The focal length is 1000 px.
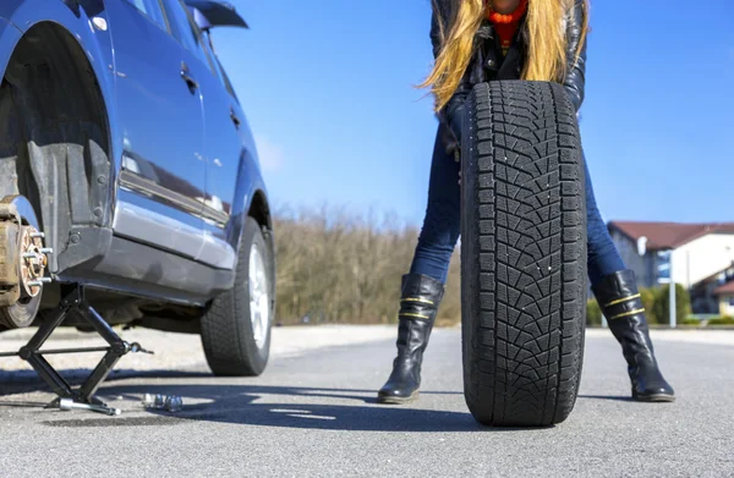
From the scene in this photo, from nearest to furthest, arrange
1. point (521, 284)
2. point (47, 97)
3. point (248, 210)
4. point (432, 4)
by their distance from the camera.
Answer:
point (521, 284) < point (47, 97) < point (432, 4) < point (248, 210)

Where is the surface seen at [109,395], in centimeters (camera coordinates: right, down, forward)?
(-104, 63, 405)

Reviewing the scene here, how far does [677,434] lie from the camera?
8.65 feet

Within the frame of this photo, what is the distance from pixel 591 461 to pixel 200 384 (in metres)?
2.81

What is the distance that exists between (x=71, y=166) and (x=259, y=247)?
235 centimetres

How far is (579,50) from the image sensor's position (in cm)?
336

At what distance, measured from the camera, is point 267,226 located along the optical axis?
5.46m

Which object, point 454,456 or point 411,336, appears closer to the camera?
point 454,456

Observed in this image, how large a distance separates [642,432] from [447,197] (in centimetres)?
123

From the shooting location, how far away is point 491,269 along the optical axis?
8.07 ft

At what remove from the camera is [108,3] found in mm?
3104

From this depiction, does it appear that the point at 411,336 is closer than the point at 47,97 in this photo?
No

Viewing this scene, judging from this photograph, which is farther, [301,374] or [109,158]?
[301,374]

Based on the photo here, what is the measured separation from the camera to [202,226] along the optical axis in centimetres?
388

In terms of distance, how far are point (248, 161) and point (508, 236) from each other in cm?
262

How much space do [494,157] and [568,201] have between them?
0.71ft

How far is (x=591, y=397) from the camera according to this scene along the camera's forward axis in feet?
12.8

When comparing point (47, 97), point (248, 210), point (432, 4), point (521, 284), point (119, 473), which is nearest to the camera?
point (119, 473)

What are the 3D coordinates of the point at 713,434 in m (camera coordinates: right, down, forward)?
(0.92, 0.52, 2.64)

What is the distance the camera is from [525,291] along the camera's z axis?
2439 mm

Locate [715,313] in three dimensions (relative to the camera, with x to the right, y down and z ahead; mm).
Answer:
(23404, 5018, 67250)

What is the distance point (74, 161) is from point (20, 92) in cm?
25

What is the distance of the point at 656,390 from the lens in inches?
142
